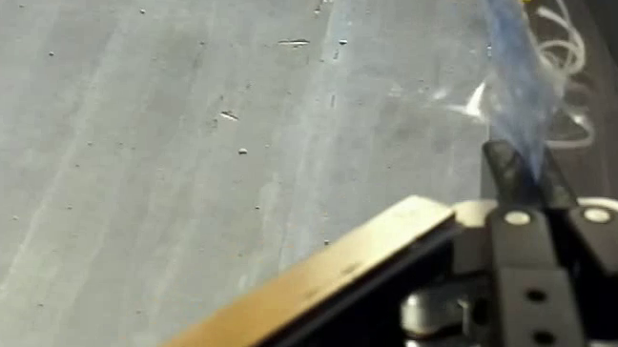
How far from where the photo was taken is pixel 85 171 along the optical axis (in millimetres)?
546

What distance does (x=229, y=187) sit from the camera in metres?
0.53

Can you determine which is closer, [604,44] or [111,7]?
[111,7]

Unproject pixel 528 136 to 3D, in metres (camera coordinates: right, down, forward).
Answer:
(0.048, -0.008, 0.148)

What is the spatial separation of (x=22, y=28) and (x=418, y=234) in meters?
0.59

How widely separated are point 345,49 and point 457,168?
0.489 feet

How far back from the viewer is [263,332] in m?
0.10

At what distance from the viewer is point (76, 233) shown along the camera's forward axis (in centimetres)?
51.8

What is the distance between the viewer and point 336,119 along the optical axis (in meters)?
0.55

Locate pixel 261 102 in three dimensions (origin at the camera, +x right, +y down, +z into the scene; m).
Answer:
(-0.037, -0.057, 0.567)

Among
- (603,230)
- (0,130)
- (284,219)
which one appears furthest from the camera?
(0,130)

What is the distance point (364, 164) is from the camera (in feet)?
1.73

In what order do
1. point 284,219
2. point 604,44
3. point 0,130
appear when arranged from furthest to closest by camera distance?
point 604,44 → point 0,130 → point 284,219

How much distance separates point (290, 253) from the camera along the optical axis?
1.620ft

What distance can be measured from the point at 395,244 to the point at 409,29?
0.50 m

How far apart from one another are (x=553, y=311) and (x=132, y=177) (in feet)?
1.56

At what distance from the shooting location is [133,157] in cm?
54.8

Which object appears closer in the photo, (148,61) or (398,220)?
(398,220)

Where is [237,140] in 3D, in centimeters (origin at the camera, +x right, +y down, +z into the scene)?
(-5.3, -2.6, 54.8)

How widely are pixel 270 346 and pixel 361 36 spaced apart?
1.713ft

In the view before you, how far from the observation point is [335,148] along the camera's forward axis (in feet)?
1.76

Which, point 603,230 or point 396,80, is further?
point 396,80

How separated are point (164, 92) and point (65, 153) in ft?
0.28
